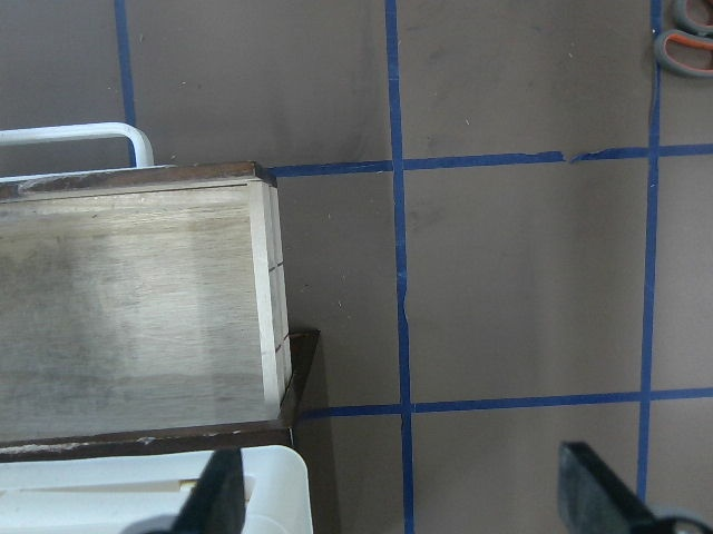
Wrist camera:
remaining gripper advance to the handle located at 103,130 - 180 mm
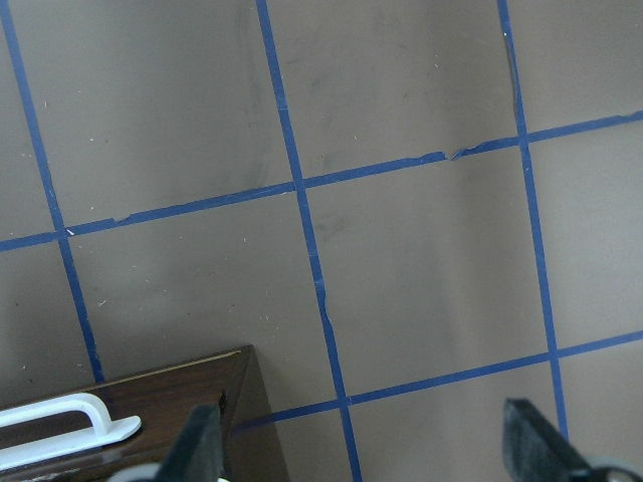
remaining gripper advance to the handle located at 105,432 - 183 mm
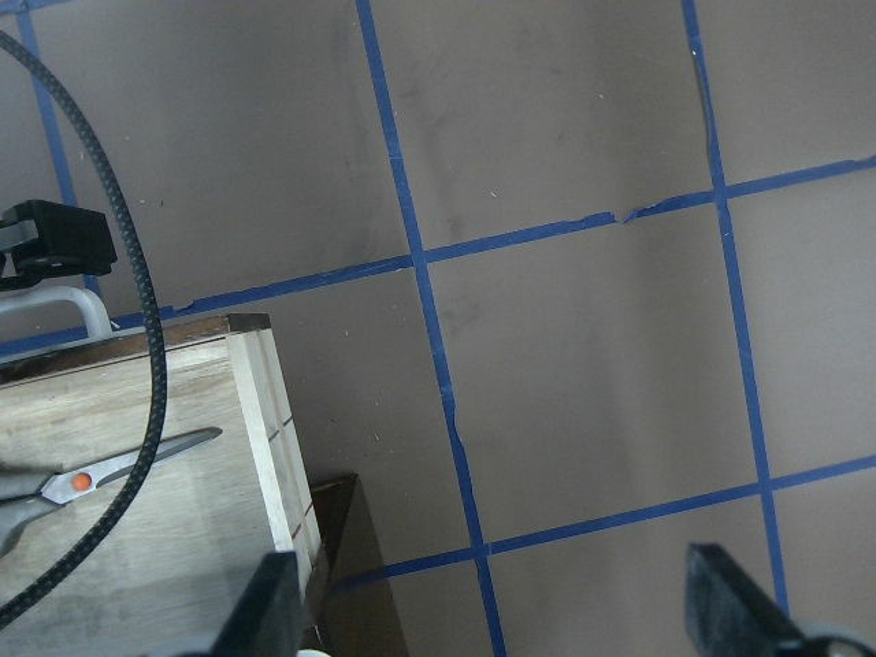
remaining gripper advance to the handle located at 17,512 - 192 mm
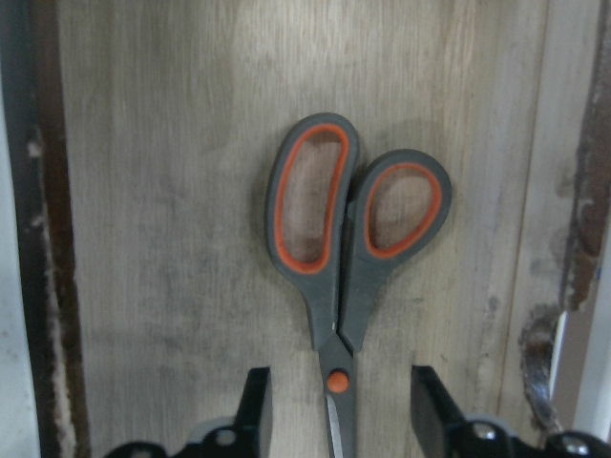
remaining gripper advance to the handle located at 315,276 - 38 mm
